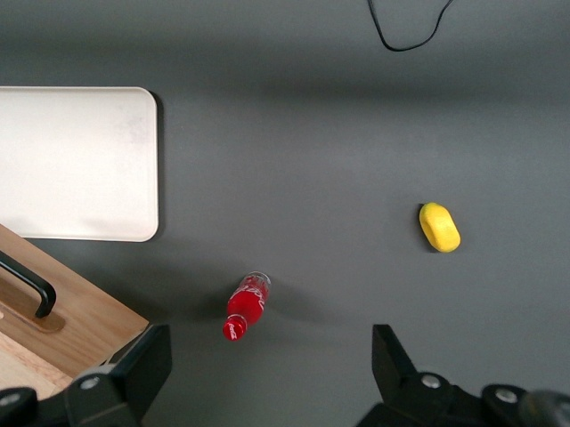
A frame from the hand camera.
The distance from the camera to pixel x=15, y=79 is 23.8 inches.
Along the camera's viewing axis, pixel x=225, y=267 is 24.3 inches out.
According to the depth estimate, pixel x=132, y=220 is 24.3 inches from the camera.
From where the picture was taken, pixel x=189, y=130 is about 23.5 inches away.
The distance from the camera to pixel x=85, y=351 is 14.0 inches.
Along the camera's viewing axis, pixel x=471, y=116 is 22.4 inches out.
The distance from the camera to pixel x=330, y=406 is 25.0 inches.
